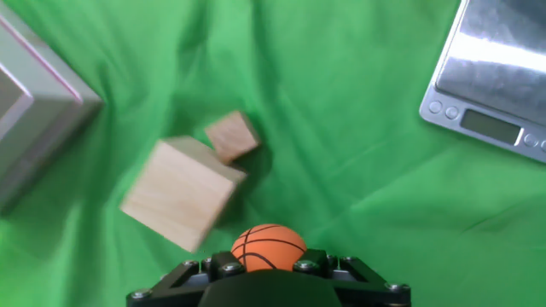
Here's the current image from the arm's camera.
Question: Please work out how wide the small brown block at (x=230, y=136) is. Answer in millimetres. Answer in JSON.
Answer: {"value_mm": 32}

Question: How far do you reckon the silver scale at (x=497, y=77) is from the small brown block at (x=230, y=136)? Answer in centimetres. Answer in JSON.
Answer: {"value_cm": 20}

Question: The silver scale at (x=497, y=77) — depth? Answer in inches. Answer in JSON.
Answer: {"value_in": 11}

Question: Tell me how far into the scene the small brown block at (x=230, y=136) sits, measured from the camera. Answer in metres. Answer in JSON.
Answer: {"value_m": 0.29}

